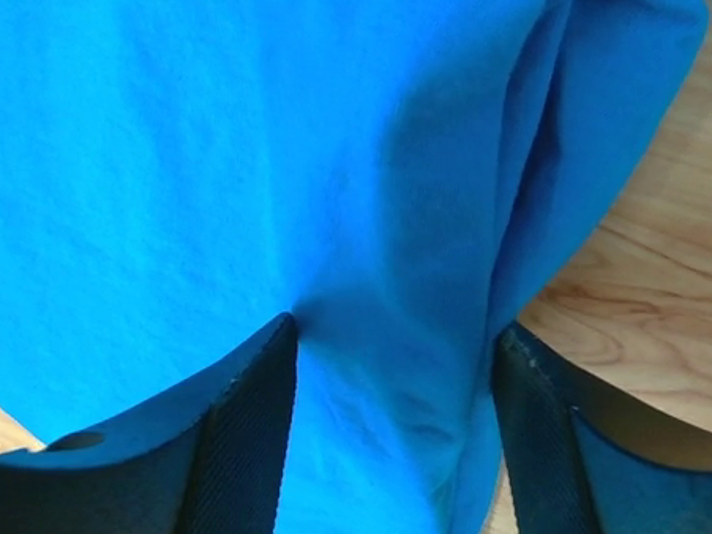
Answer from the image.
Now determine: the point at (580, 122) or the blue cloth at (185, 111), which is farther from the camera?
The blue cloth at (185, 111)

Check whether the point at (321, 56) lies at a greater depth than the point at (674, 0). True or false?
True

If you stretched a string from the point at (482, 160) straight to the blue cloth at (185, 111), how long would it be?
About 7.4 cm

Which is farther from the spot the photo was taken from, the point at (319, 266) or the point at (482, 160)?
The point at (319, 266)

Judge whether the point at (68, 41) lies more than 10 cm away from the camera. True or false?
True

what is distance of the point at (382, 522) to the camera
About 16.9 cm

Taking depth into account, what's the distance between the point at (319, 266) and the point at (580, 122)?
About 6.3 cm

